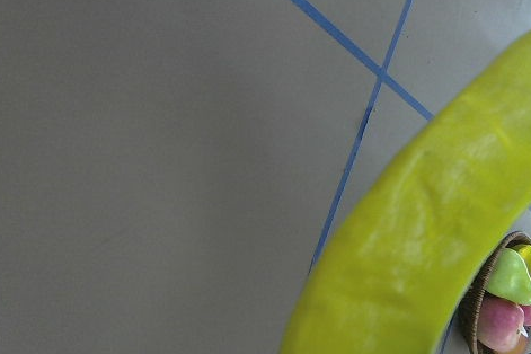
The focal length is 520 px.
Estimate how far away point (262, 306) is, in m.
0.487
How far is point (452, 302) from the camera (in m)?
0.156
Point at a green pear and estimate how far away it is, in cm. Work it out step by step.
Pixel: (510, 280)
Opposite edges: (508, 299), (523, 260)
Apparent size = √((523 - 508)² + (299 - 260)²) = 42 px
Physical size ≈ 6.3 cm
Distance from the camera = focal length · physical size / apparent size = 520 · 6.3 / 42 = 78.0 cm
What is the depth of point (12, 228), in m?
0.312
